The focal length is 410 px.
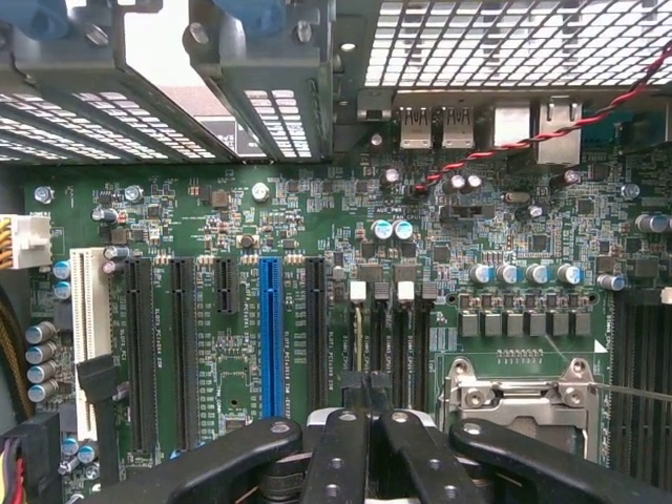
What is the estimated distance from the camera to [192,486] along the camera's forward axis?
0.078 metres

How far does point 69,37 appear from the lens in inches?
3.14

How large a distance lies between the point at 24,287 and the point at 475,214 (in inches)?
8.18

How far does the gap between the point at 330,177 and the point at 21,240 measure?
134mm

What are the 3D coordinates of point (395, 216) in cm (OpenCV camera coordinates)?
(2.8, -1.9, 19.0)

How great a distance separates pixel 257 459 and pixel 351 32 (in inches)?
4.24

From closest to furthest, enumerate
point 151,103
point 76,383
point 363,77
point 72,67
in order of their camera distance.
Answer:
point 72,67 < point 151,103 < point 363,77 < point 76,383

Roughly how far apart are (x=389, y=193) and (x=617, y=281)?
0.111m

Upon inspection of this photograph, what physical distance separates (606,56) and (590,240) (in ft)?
0.302

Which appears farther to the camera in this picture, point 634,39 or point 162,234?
point 162,234

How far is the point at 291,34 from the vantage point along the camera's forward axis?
8.0 centimetres

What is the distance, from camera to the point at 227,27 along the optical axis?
7.9cm

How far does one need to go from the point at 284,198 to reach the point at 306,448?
118 millimetres

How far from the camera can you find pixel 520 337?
19.3 centimetres

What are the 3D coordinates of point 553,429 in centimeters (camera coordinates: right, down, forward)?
(10.3, 8.1, 19.2)

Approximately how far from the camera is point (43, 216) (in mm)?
186

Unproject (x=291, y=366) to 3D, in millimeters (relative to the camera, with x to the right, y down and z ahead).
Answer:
(-20, 51, 194)

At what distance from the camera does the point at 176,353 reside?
18.9cm

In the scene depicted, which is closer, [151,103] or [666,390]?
[151,103]

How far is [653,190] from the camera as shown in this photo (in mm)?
190

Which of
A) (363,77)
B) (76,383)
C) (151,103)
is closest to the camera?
(151,103)

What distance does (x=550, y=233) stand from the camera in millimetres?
191
